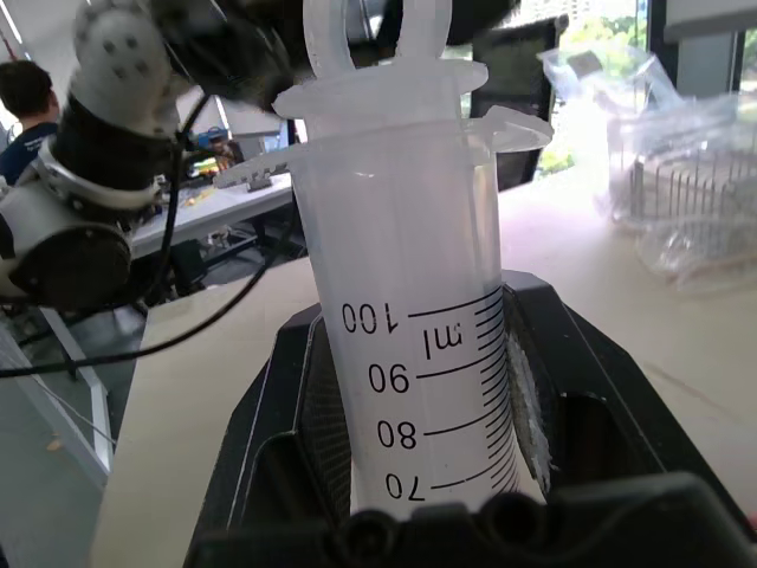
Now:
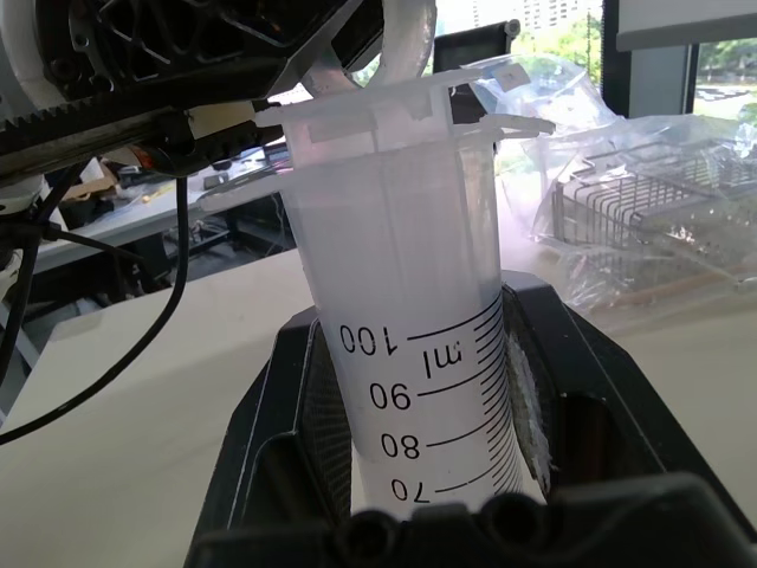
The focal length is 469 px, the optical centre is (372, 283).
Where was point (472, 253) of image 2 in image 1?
moved
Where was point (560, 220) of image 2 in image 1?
[639, 197]
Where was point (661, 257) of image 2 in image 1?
[751, 225]
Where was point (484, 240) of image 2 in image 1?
moved
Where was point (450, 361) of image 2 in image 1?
moved
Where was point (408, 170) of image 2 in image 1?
moved
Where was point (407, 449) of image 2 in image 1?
moved
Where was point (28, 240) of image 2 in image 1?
moved
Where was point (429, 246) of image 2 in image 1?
moved
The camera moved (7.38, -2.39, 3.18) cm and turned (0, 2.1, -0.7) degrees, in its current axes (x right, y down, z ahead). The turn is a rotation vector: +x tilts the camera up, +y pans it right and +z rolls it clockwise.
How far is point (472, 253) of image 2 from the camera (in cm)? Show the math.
In image 1: it moved, so can't triangulate
Depth by eye ≈ 7.4 cm
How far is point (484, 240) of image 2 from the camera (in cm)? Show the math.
In image 1: it moved, so can't triangulate
Depth by eye ≈ 7.5 cm
